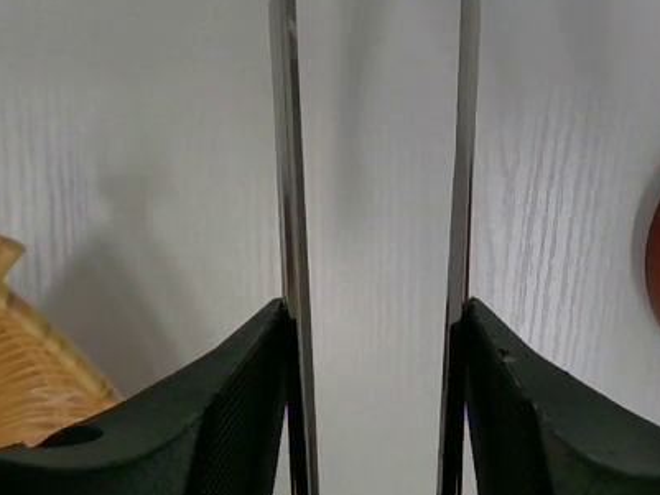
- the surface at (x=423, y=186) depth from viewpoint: 23.9 centimeters
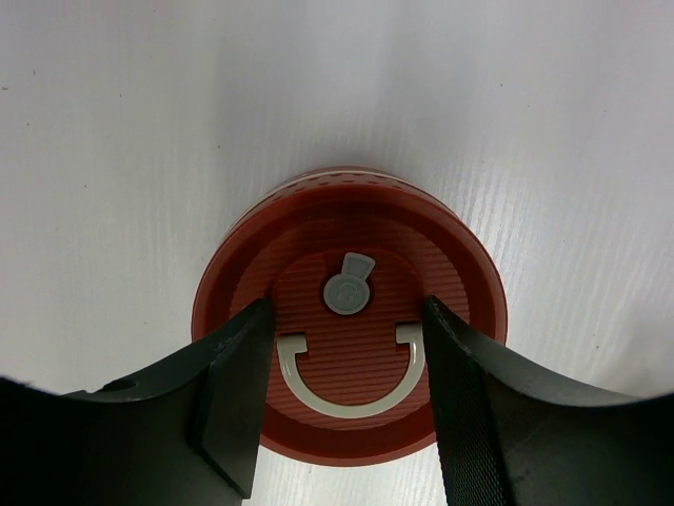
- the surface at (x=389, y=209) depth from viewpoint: 13.7 centimeters
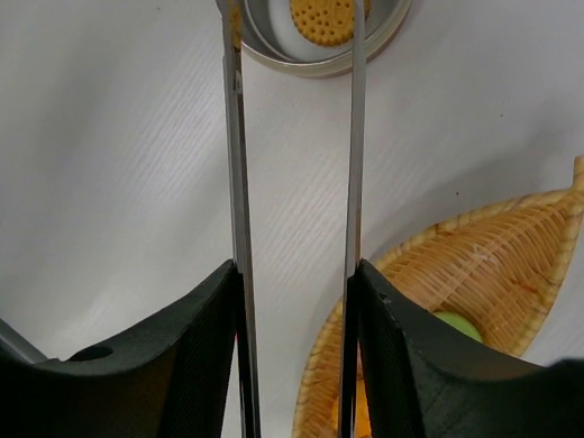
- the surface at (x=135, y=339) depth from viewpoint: 8.2 centimeters
